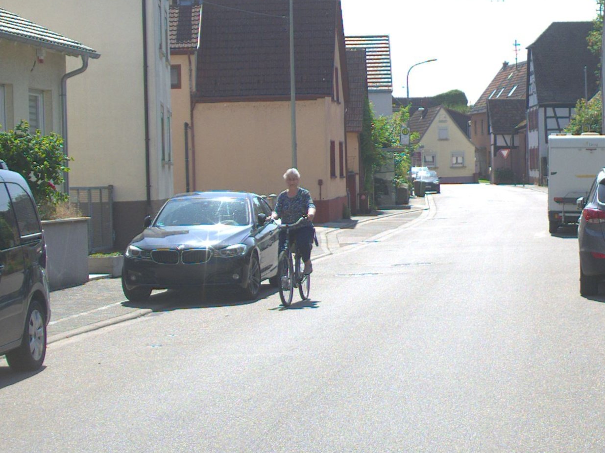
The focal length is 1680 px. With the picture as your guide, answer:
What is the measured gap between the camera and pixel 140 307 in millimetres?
22159

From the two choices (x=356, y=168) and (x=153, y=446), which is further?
(x=356, y=168)

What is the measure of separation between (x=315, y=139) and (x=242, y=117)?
2687 millimetres

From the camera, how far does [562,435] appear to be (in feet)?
32.8

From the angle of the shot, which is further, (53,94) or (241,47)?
(241,47)

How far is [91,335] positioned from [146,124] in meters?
20.9

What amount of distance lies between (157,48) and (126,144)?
235 centimetres

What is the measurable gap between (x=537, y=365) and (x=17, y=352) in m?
4.26

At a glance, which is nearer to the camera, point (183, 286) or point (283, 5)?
point (183, 286)

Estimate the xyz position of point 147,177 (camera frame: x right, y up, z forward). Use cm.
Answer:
(-362, 114, 3937)

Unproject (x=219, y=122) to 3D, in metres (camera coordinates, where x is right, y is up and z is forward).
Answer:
(-2.90, 3.61, 58.71)

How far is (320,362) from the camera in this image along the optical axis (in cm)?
1438

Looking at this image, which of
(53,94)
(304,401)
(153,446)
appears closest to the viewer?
(153,446)

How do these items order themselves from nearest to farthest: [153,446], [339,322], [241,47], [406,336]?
[153,446] → [406,336] → [339,322] → [241,47]

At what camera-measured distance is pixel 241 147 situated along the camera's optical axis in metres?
58.8

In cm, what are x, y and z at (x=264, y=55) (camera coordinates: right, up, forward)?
(-136, 604, 5954)

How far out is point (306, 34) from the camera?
60.0 meters

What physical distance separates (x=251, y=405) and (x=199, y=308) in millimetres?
10684

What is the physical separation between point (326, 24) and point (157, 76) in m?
21.8

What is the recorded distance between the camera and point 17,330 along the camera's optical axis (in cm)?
1363

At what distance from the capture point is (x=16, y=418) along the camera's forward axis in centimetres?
1161

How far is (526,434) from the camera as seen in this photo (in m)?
10.0

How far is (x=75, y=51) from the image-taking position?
32.6 m
